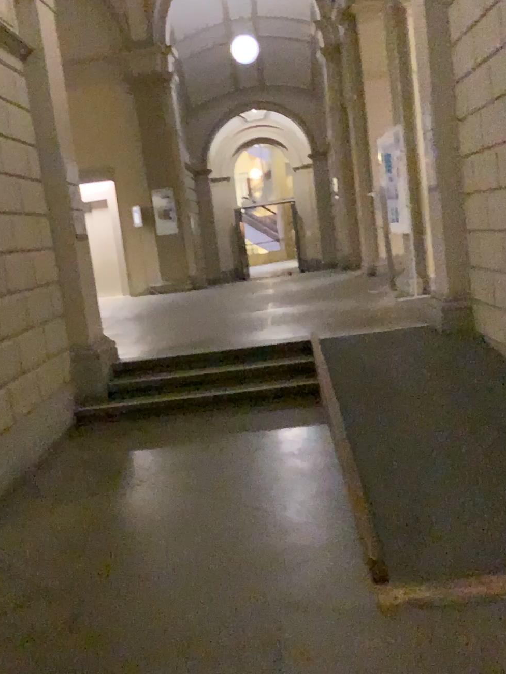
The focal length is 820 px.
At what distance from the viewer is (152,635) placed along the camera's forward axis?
293 cm

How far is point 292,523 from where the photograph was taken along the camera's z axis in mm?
3893

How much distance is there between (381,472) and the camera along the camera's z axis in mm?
4130

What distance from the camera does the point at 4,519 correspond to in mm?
4418

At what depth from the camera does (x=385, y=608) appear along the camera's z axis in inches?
117

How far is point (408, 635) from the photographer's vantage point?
9.06ft

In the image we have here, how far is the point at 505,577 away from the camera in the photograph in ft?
10.1

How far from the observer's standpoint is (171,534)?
392 centimetres

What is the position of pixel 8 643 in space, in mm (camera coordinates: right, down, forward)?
(-904, 1136, 2977)

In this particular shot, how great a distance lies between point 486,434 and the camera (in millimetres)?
4457
